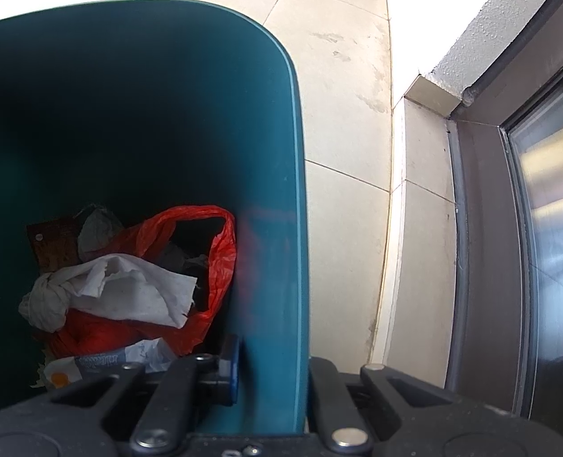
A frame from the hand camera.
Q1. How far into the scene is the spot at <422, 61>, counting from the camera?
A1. 0.511 metres

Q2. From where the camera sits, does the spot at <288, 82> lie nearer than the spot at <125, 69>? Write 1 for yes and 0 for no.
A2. 1

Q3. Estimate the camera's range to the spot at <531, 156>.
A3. 0.348 metres

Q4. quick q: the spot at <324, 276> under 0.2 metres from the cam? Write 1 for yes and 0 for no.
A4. 0

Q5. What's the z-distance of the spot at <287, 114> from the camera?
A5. 0.103 metres

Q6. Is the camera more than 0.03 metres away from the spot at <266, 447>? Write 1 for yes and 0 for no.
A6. 1

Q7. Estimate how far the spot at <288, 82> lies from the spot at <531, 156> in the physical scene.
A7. 0.421 metres

